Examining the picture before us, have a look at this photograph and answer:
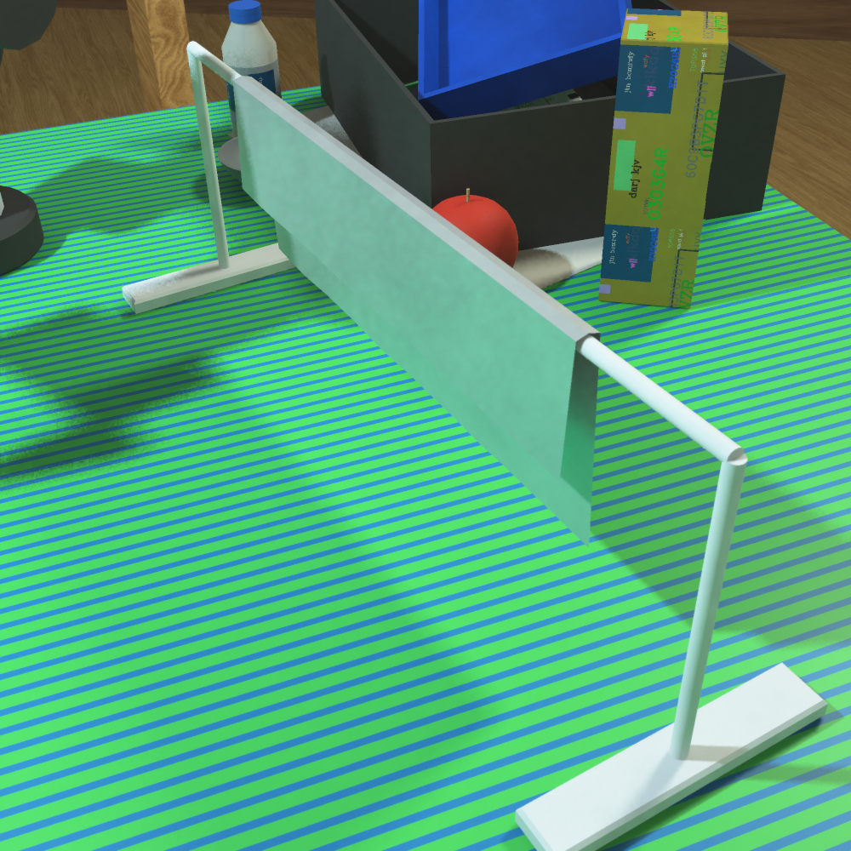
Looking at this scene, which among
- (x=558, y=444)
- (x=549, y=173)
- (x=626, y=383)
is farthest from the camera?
(x=549, y=173)

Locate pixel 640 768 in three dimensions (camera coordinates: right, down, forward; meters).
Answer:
(0.097, 0.155, 0.502)

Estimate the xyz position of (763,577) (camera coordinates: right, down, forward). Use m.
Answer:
(0.186, 0.084, 0.613)

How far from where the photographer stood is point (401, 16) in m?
1.18

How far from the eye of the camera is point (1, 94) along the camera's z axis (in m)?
3.23

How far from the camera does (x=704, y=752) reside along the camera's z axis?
508 mm

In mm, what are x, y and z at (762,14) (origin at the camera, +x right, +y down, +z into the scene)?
(1048, -1281, 3460)

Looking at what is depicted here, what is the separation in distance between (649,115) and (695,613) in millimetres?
419

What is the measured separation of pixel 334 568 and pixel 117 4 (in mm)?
3717

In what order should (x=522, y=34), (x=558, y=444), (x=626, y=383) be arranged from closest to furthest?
1. (x=626, y=383)
2. (x=558, y=444)
3. (x=522, y=34)

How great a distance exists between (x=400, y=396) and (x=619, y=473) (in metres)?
0.16

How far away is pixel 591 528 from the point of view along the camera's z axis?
2.122 feet

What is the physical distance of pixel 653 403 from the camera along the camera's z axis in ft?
1.41

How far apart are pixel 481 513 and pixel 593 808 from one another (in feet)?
0.70

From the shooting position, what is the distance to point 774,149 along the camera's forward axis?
282.0 cm

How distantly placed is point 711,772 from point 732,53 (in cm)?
66.9

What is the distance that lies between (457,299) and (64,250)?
1.690 feet

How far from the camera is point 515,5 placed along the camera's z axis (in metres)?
1.00

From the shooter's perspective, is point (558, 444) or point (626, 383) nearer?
point (626, 383)

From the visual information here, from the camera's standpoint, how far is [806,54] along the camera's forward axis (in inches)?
132.83

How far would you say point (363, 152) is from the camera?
105.9cm

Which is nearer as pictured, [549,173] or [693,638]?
[693,638]

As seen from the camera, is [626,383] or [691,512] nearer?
[626,383]
